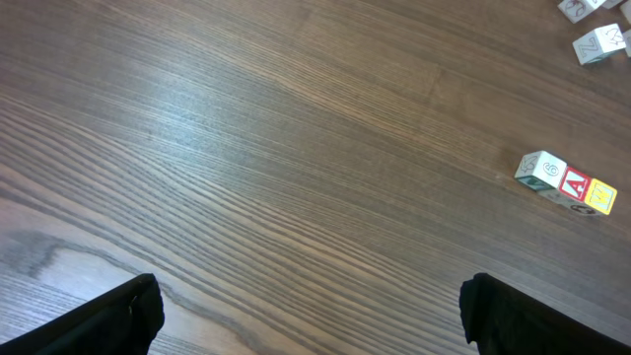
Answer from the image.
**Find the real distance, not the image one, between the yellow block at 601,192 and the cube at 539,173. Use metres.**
approx 0.070 metres

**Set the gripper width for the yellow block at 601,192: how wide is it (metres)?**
About 0.029 metres across.

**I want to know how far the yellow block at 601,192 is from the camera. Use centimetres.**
Roughly 32.8 centimetres from the viewpoint.

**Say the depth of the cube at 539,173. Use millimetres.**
Close to 326 millimetres.

